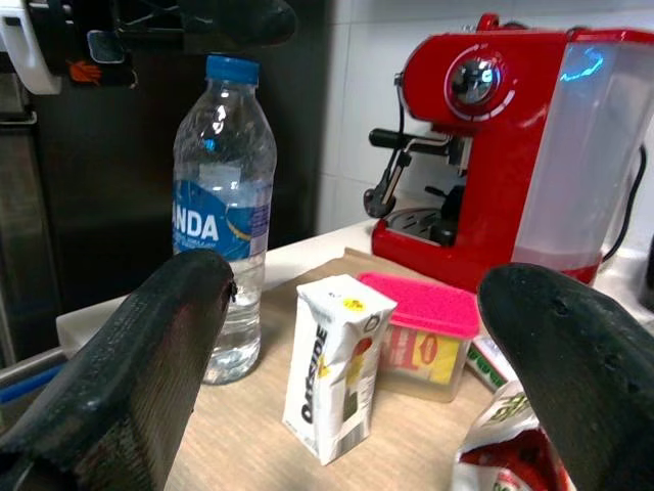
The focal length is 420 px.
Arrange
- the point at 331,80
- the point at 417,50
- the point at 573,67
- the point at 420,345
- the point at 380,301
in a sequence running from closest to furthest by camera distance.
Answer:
the point at 380,301 → the point at 420,345 → the point at 573,67 → the point at 417,50 → the point at 331,80

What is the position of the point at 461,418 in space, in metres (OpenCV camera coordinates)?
(0.088, 0.118, 0.268)

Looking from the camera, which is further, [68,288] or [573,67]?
[68,288]

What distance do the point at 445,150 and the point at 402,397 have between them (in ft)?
1.164

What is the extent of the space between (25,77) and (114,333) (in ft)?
0.615

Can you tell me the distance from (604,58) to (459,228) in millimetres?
201

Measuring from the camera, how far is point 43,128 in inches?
16.36

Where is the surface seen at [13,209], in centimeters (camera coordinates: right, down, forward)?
(-32.1, -3.1, 41.5)

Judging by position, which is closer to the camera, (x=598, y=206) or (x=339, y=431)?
(x=339, y=431)

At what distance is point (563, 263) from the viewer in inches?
16.27

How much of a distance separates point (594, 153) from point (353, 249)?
282 millimetres

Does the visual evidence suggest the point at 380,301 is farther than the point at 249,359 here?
No

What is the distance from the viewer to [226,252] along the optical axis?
0.250 meters

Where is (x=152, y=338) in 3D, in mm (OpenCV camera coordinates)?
(-27, 15, 63)

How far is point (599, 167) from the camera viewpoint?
0.386 meters

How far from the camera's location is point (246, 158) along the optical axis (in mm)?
243

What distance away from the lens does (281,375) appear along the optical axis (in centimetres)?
29.2

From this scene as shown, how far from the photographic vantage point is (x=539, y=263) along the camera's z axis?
1.366ft

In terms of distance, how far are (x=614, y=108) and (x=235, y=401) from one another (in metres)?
0.404

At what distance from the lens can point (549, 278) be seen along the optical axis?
0.267 feet

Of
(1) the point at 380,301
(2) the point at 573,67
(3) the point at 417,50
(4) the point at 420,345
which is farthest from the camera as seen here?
(3) the point at 417,50

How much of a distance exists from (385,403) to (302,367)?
0.077 meters

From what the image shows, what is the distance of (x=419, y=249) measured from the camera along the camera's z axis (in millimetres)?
490
